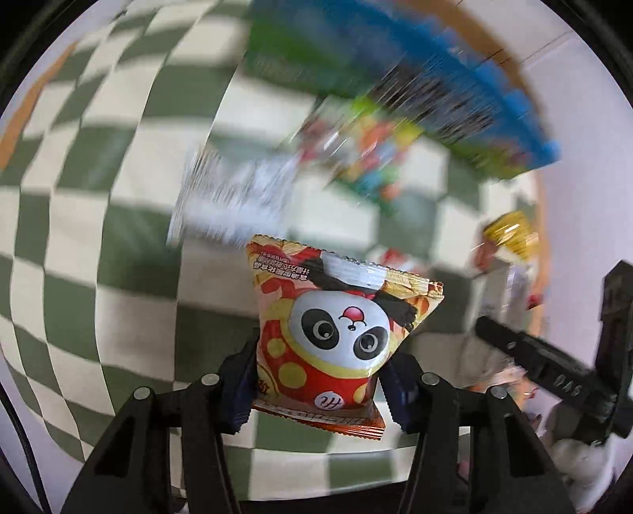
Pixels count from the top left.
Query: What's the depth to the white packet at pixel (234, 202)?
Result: 183 millimetres
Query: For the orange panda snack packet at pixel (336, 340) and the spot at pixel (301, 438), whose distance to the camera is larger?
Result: the spot at pixel (301, 438)
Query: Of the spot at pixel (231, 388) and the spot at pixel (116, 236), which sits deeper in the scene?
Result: the spot at pixel (116, 236)
